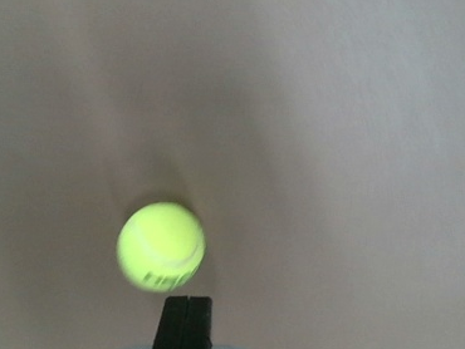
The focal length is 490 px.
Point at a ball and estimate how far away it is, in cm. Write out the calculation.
Position in the image: (160, 247)
Endpoints: (120, 268), (202, 227)
Size in the image = sqrt((202 - 120)**2 + (268 - 227)**2) = 92 px
Physical size ~ 6.8 cm
Depth = focal length * physical size / size in the image = 490 * 6.8 / 92 = 36.2 cm
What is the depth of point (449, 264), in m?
0.372
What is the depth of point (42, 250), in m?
0.432
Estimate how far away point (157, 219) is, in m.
0.356
